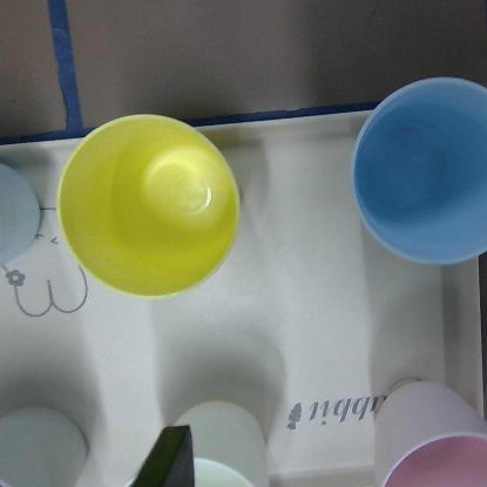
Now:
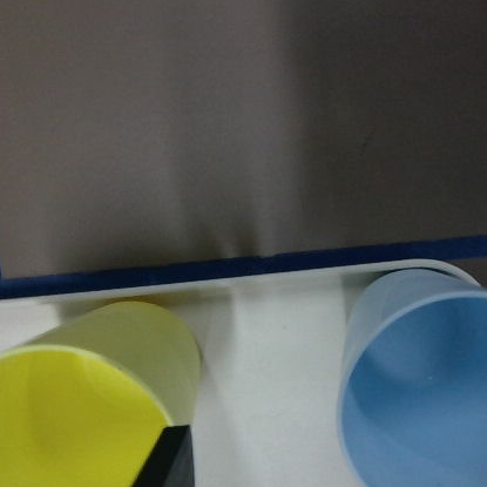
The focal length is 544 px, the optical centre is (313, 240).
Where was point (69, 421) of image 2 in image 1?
[141, 225]
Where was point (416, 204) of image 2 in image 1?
[410, 68]
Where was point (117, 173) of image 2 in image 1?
[175, 41]
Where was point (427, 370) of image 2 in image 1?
[420, 202]
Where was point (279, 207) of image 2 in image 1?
[302, 69]
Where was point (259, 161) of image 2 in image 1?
[287, 32]
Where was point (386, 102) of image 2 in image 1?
out of view
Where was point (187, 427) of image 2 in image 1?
on the gripper
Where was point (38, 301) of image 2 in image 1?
hidden
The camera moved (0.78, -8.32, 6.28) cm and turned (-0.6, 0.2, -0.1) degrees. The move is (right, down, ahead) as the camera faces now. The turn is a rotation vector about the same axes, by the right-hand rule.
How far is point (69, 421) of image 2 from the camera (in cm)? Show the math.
Match in image 1: (141, 225)
Lens distortion: small
Corrected for the turn = (141, 225) rotated by (0.6, -0.2, 0.1) degrees = (139, 219)
Shift in y = 219 - 421 = -202 px
Pixels from centre = 219 - 240 = -21 px
Depth = (focal length * move down - pixels from centre * move ahead) / shift = (544 * (-8.32) - (-21) * 6.28) / (-202) = (-4526.08 - (-131.88)) / (-202) = -4394.2 / (-202) = 21.8 cm
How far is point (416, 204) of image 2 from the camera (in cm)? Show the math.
Match in image 1: (410, 68)
Lens distortion: small
Corrected for the turn = (410, 68) rotated by (0.6, -0.2, 0.1) degrees = (409, 62)
Shift in y = 62 - 204 = -142 px
Pixels from centre = 62 - 240 = -178 px
Depth = (focal length * move down - pixels from centre * move ahead) / shift = (544 * (-8.32) - (-178) * 6.28) / (-142) = (-4526.08 - (-1117.84)) / (-142) = -3408.24 / (-142) = 24.0 cm
